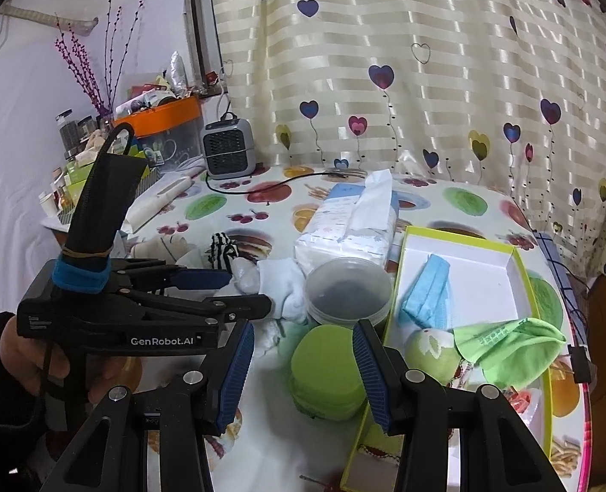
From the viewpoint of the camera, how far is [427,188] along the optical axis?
45.2cm

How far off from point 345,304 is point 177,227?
0.350 metres

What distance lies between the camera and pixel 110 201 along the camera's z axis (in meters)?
0.101

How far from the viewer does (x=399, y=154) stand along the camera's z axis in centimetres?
62.2

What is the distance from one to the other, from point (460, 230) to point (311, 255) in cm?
24.6

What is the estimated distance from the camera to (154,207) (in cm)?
46.5

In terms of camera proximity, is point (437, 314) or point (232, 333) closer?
point (232, 333)

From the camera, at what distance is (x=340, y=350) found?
0.496 feet

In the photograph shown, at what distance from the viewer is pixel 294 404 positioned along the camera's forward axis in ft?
0.585

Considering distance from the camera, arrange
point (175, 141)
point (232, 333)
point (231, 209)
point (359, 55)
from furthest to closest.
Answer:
point (175, 141) > point (359, 55) > point (231, 209) > point (232, 333)

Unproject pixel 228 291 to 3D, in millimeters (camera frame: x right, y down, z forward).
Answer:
(-60, 36, 204)

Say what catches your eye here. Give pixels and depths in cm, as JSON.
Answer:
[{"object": "green cloth", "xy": [512, 345], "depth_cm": 13.3}, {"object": "green round pouch", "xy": [328, 371], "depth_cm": 14.1}]

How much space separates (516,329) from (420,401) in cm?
13.5

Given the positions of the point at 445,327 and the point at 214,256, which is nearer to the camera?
the point at 445,327

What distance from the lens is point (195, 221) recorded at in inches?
16.95

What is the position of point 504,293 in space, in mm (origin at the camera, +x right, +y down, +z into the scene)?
(233, 51, 234)

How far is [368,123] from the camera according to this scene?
582 mm

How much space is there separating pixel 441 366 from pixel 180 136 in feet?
2.836
